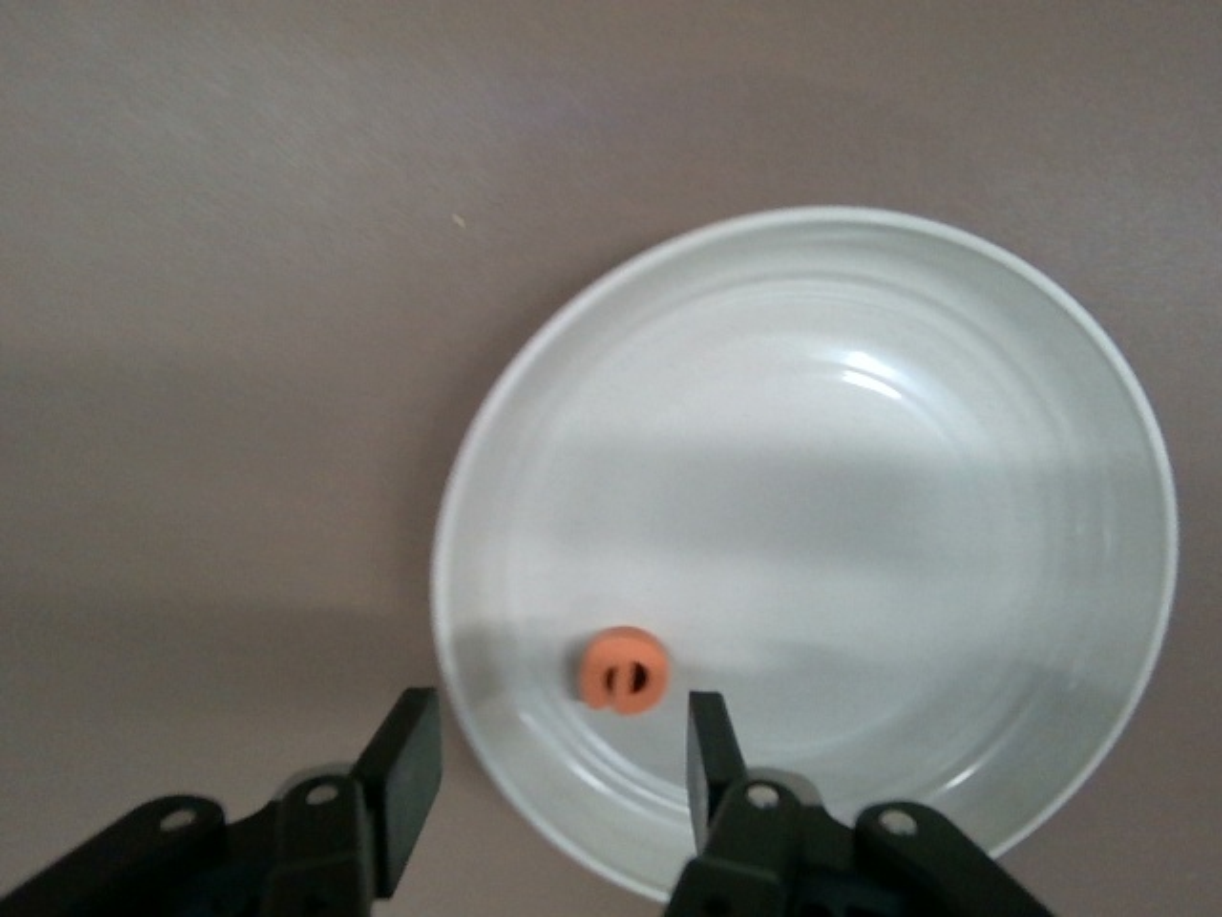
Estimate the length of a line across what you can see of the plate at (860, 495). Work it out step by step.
Physical span ≈ 19.5 cm
Opposite edges: (430, 596), (1173, 494)
Span in pixels = √((1173 - 430)² + (596 - 494)²) = 750 px
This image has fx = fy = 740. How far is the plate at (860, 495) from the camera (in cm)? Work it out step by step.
Depth = focal length · physical span / span in pixels = 740 · 19.5 / 750 = 19.2 cm
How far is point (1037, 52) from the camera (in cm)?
19.3
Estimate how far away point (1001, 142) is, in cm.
19.7
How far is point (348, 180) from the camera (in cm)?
19.4
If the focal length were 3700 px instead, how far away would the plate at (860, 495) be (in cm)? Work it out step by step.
Depth = focal length · physical span / span in pixels = 3700 · 19.5 / 750 = 96.2 cm
